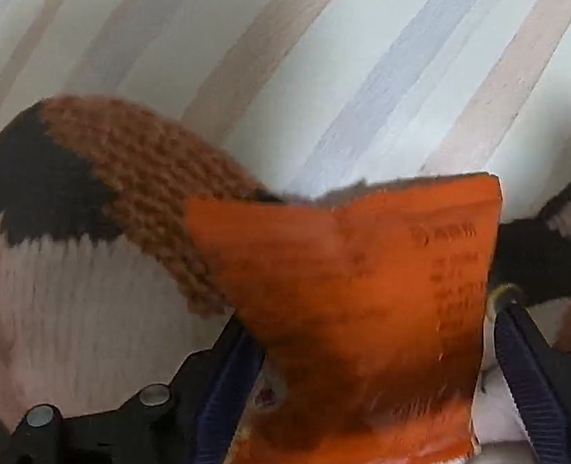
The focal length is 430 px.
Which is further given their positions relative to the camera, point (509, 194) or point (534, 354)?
point (509, 194)

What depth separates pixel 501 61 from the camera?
11.2 centimetres

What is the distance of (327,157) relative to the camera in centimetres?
11.7

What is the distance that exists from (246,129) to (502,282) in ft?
0.296

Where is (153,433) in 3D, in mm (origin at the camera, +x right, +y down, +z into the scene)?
(-27, 38, 73)

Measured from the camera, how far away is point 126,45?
0.386 ft

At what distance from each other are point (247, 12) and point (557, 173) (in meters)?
0.109

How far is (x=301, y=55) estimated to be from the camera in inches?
4.47

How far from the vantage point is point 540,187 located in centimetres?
11.6

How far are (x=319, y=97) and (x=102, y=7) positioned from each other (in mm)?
80

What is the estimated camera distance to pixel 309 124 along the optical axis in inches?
4.57

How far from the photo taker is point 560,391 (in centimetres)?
7.0

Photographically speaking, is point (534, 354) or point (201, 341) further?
point (201, 341)

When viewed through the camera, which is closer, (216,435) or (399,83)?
(216,435)

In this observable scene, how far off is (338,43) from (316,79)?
12mm

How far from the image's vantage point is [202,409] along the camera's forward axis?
8.0cm

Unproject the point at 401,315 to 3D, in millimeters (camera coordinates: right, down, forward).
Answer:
(29, 22, 106)
